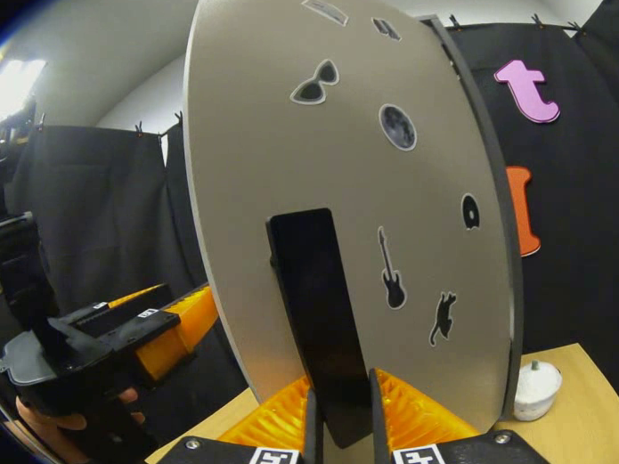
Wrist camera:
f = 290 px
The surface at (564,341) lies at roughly 478 mm from the camera.
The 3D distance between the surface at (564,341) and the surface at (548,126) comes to 643 mm.
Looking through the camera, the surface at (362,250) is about 146 mm away.
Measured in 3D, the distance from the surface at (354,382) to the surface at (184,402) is 1196 mm.
